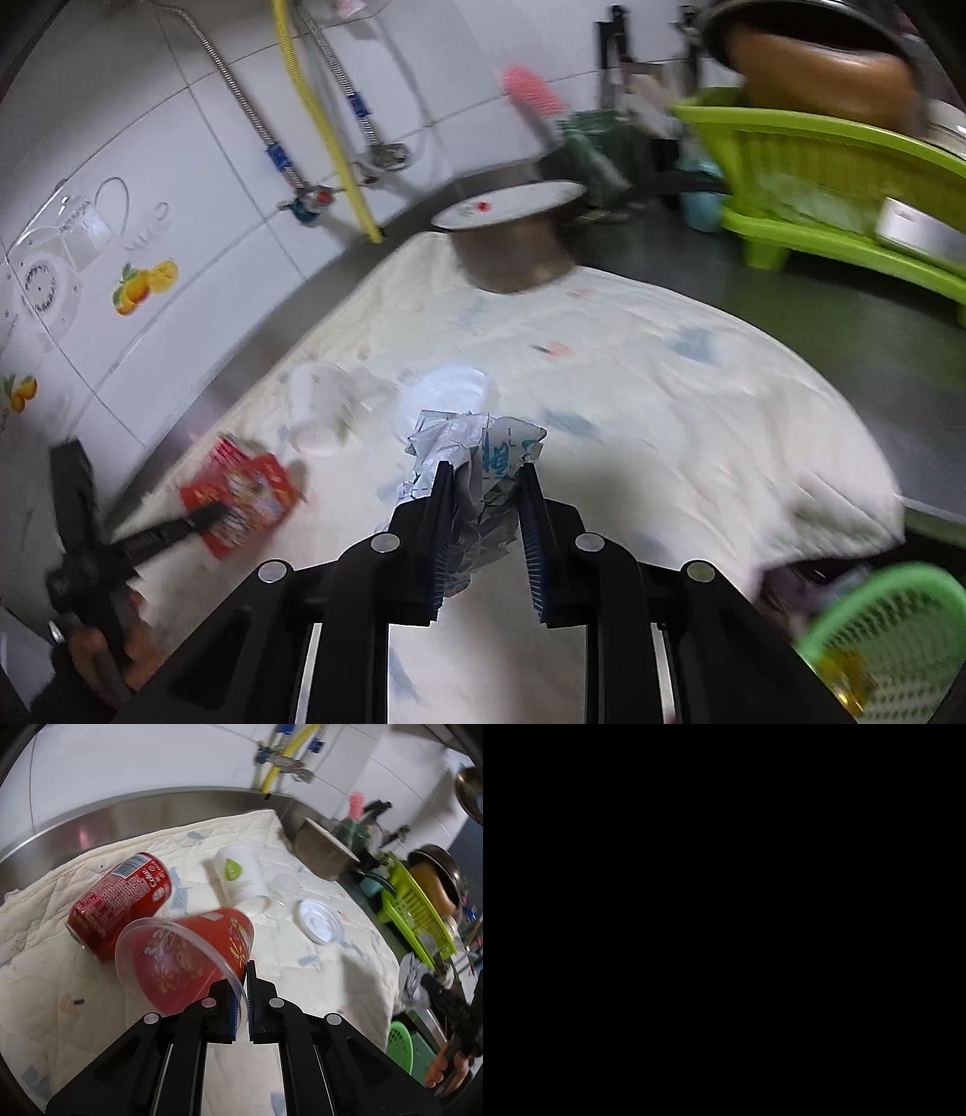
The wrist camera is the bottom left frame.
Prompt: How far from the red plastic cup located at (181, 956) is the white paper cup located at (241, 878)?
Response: I'd say 12.0 cm.

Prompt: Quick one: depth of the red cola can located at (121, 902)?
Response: Depth: 13.1 cm.

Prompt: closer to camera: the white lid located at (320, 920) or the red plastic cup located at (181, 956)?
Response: The red plastic cup, I think.

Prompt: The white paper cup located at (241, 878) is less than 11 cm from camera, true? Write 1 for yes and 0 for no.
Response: 0

